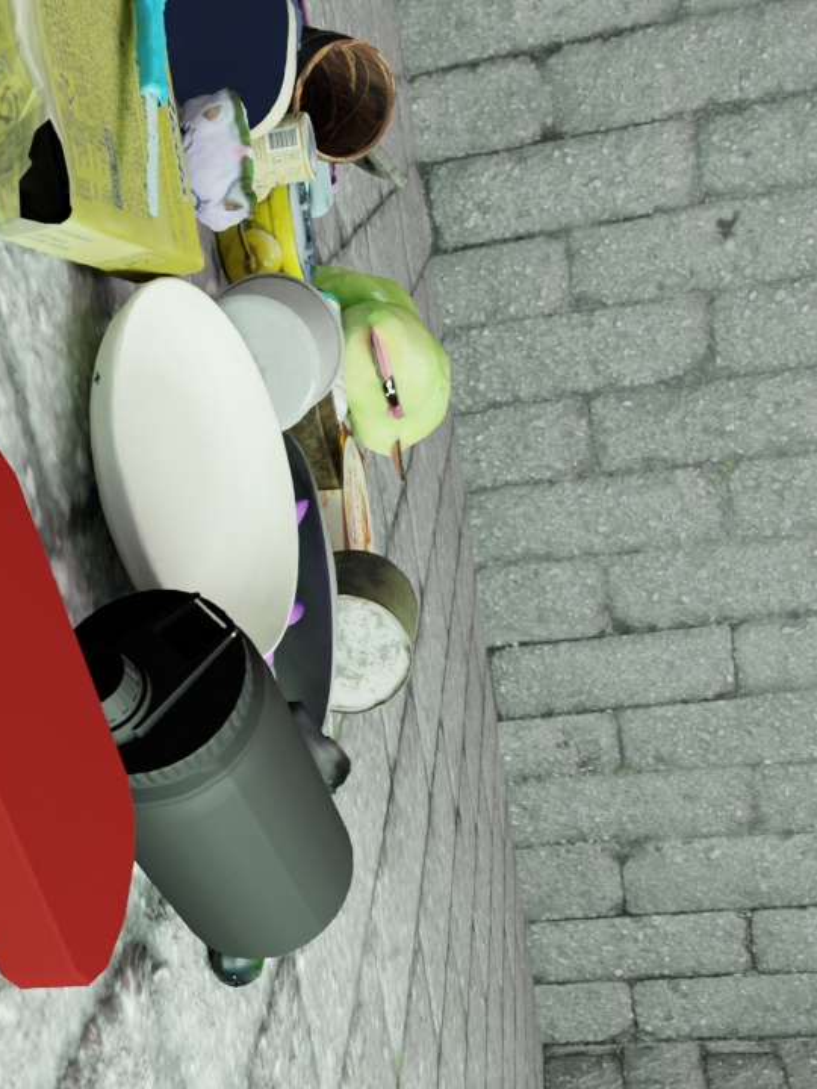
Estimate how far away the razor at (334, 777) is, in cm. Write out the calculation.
Edge pixels: (321, 730), (235, 987)
Physical size across the line of sight ≈ 14.1 cm
Size in the image = √((321 − 235)² + (987 − 730)²) = 271 px
Focal length ≈ 1390 px
Depth = focal length × physical size ÷ size in the image = 1390 × 14.1 ÷ 271 = 72.3 cm
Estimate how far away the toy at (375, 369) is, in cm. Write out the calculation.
Edge pixels: (352, 269), (400, 472)
Physical size across the line of sight ≈ 16.4 cm
Size in the image = √((400 − 352)² + (472 − 269)²) = 209 px
Depth = focal length × physical size ÷ size in the image = 1390 × 16.4 ÷ 209 = 109.1 cm
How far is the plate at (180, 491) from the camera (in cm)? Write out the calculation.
Edge pixels: (194, 285), (257, 647)
Physical size across the line of sight ≈ 17.1 cm
Size in the image = √((257 − 194)² + (647 − 285)²) = 367 px
Depth = focal length × physical size ÷ size in the image = 1390 × 17.1 ÷ 367 = 64.8 cm
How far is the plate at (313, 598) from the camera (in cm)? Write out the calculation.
Edge pixels: (298, 443), (293, 702)
Physical size across the line of sight ≈ 15.1 cm
Size in the image = √((298 − 293)² + (702 − 443)²) = 259 px
Depth = focal length × physical size ÷ size in the image = 1390 × 15.1 ÷ 259 = 81.0 cm
